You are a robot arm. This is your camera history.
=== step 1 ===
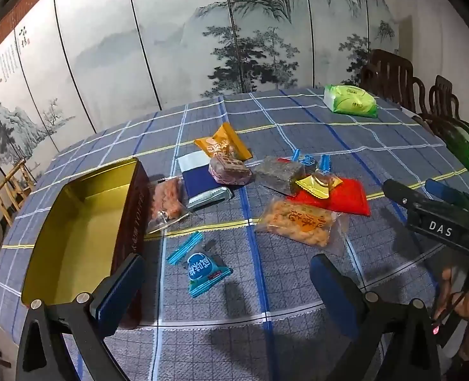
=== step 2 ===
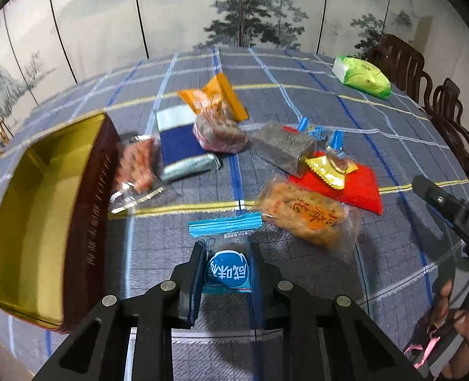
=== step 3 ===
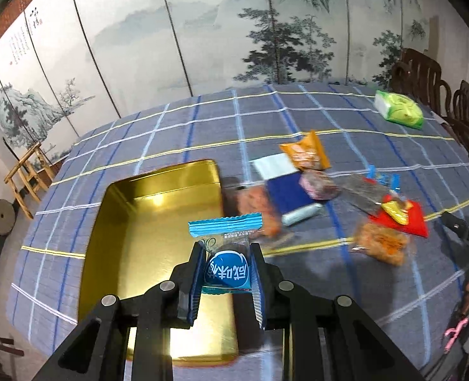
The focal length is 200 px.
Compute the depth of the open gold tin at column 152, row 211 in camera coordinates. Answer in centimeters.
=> 27.4 cm.
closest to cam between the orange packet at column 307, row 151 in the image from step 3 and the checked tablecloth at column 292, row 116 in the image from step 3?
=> The orange packet.
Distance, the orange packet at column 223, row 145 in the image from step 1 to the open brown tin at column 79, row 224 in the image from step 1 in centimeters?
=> 27.1 cm.
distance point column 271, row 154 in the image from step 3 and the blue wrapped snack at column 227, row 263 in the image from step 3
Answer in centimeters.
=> 25.4 cm.
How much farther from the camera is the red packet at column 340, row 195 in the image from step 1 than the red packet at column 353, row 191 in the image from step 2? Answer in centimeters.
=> 4.4 cm.
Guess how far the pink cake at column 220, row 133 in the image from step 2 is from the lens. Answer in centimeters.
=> 18.0 cm.
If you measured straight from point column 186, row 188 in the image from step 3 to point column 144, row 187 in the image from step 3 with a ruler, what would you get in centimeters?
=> 6.7 cm.
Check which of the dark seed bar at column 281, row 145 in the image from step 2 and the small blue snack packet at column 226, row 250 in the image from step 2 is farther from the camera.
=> The dark seed bar.
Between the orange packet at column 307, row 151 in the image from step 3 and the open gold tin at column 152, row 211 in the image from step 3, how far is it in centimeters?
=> 24.1 cm.
